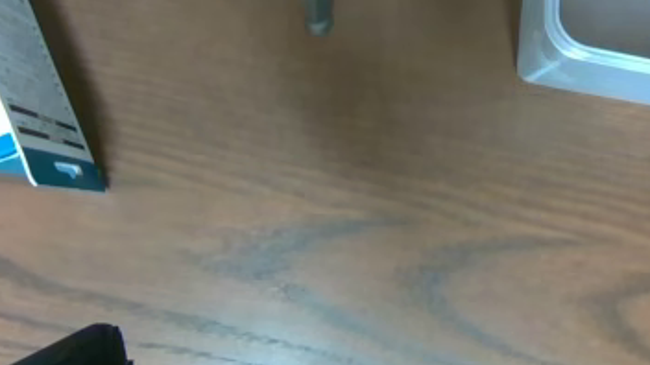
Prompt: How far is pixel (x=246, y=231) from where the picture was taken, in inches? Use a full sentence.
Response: In camera coordinates, pixel (x=246, y=231) has a depth of 13.7 in.

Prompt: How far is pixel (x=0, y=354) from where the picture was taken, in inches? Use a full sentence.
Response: In camera coordinates, pixel (x=0, y=354) has a depth of 13.6 in.

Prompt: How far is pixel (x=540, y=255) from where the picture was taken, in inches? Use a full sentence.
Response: In camera coordinates, pixel (x=540, y=255) has a depth of 13.3 in.

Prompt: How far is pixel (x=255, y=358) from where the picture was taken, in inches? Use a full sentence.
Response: In camera coordinates, pixel (x=255, y=358) has a depth of 13.4 in.

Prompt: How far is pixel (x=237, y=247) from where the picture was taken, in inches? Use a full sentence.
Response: In camera coordinates, pixel (x=237, y=247) has a depth of 13.6 in.

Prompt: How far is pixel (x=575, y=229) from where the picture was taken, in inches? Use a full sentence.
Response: In camera coordinates, pixel (x=575, y=229) has a depth of 13.4 in.

